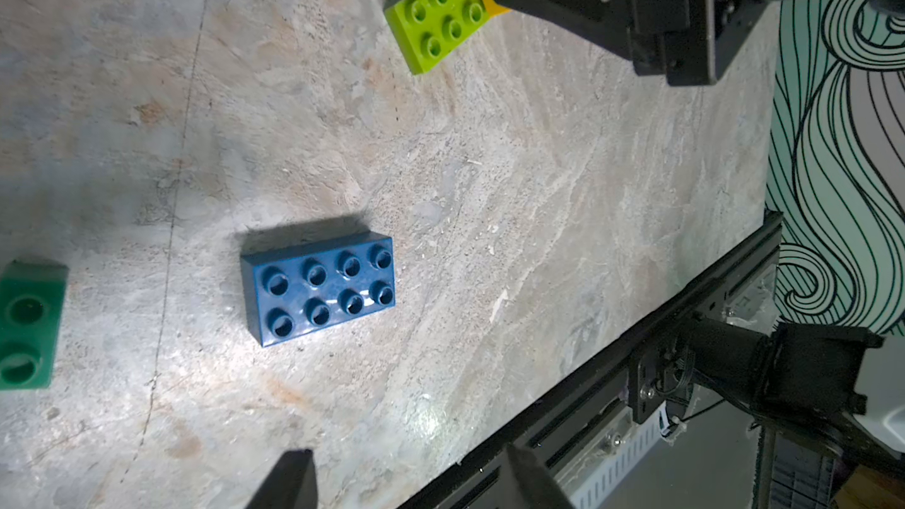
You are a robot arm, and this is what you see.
Query: If the gripper traveled in a straight line from the camera to each object, which trip would be shorter, the dark green brick at (28,306) or the lime green brick at (440,12)? Answer in JSON.
Result: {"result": "the dark green brick"}
Query: Of right or left, which half of the picture lacks the blue brick at (314,286)? Answer in JSON.
Result: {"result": "right"}
Query: If the left and right halves of the photo were swapped, would the blue brick at (314,286) end up in the left half? Answer in JSON.
Result: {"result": "no"}
Query: If detections are sorted by top-left-origin y in descending order, which comes first, the lime green brick at (440,12) or the blue brick at (314,286)? Answer in JSON.
Result: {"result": "the blue brick"}
